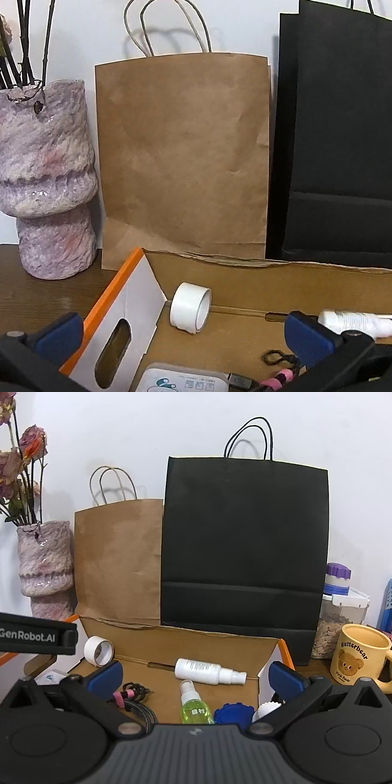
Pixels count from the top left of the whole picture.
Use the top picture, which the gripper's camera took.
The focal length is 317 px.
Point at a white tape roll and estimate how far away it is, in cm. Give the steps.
Pixel: (189, 307)
Endpoints: (183, 331), (196, 285)
Span in pixels = sqrt((196 - 183)^2 + (331 - 285)^2) = 48 px
Physical span ≈ 4.5 cm
Distance = focal length * physical span / span in pixels = 317 * 4.5 / 48 = 29.7 cm
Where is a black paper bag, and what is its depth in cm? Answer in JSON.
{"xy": [376, 144], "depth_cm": 27.0}
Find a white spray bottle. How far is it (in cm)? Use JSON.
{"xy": [360, 321], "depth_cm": 26.8}
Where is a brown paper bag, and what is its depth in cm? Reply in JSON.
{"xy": [183, 152], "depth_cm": 34.2}
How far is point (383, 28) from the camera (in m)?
0.220
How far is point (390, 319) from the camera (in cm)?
27.3
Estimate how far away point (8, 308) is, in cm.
32.7
